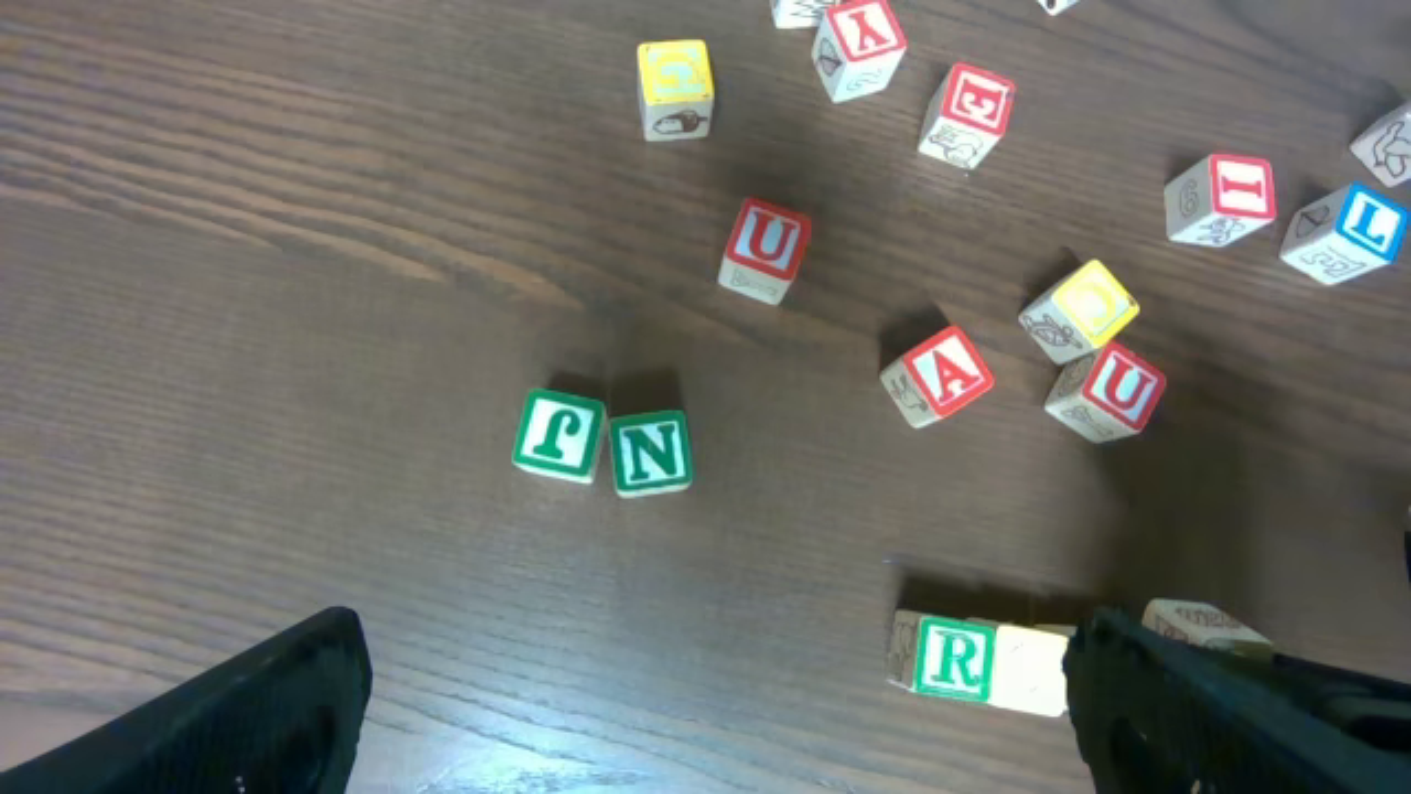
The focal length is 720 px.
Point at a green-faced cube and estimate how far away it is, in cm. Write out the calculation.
Location: (561, 422)
Endpoints: (552, 477), (568, 395)
Apparent size = sqrt((568 - 552)**2 + (477 - 395)**2) = 84 px
Real size ~ 3.2 cm
Distance from the camera = focal length * real size / apparent size = 720 * 3.2 / 84 = 27.4 cm
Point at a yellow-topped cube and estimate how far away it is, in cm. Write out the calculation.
Location: (673, 78)
Endpoints: (639, 92), (714, 88)
Apparent size = sqrt((714 - 639)**2 + (92 - 88)**2) = 75 px
Real size ~ 3.2 cm
Distance from the camera = focal length * real size / apparent size = 720 * 3.2 / 75 = 30.7 cm
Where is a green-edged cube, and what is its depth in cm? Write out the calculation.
Location: (942, 649)
Endpoints: (891, 648), (993, 665)
Apparent size = sqrt((993 - 891)**2 + (665 - 648)**2) = 103 px
Real size ~ 3.8 cm
Distance from the camera = focal length * real size / apparent size = 720 * 3.8 / 103 = 26.6 cm
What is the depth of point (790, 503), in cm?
30.5
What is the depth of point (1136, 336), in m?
0.335
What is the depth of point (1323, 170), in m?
0.363
